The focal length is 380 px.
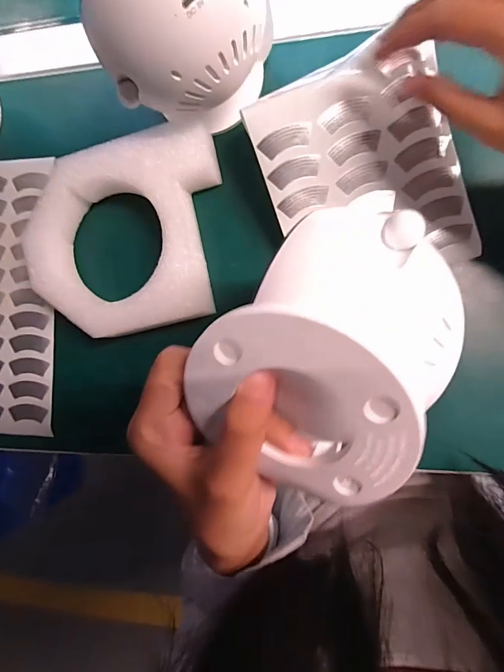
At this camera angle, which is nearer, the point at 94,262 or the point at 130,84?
the point at 130,84

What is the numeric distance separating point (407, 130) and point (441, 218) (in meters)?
0.067

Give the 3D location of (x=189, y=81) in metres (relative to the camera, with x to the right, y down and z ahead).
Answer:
(-0.039, -0.159, 0.240)

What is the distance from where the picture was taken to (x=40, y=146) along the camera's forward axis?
406 mm

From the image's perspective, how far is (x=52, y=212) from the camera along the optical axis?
0.317 meters

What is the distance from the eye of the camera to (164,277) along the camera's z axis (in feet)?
0.971

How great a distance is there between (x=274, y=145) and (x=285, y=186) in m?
0.028

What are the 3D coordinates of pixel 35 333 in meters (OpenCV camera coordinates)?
(-0.198, -0.003, 0.352)

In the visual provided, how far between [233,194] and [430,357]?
22.4cm

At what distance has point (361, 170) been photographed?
10.97 inches

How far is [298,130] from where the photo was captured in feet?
0.872

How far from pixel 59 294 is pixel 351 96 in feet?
0.877

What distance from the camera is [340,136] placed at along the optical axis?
0.268 meters

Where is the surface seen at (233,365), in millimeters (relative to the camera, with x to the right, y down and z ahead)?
(-7, 11, 147)

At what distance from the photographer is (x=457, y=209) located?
0.284 metres

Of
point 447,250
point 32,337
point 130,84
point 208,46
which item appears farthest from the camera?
point 32,337

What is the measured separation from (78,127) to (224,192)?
9.22 inches

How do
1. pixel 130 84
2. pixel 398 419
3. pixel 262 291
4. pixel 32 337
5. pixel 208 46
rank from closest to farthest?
pixel 398 419, pixel 262 291, pixel 208 46, pixel 130 84, pixel 32 337

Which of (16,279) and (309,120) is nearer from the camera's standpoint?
(309,120)

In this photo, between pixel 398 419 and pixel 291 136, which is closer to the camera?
pixel 398 419

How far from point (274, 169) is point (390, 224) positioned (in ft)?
0.450

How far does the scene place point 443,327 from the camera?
0.186 meters

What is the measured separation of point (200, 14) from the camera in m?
0.213
